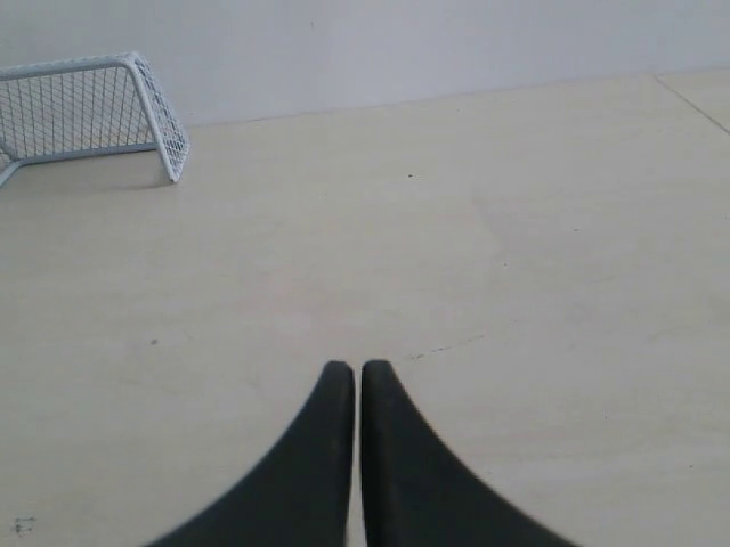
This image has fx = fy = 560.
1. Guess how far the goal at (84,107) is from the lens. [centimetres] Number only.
62.2
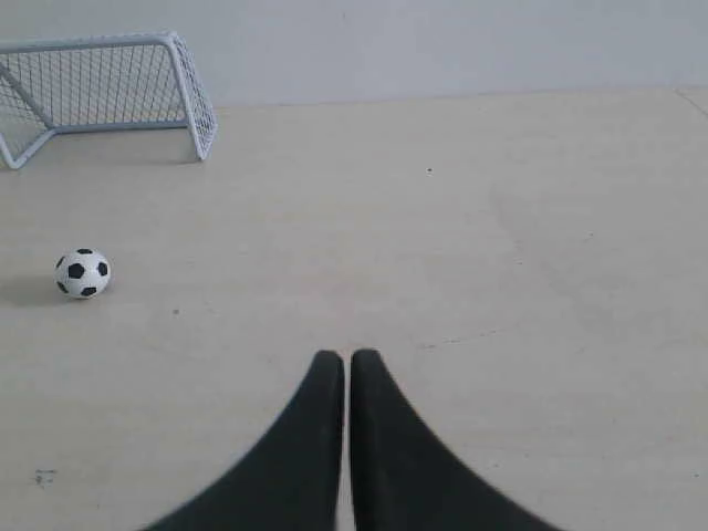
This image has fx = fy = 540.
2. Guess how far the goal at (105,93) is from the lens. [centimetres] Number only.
63.5
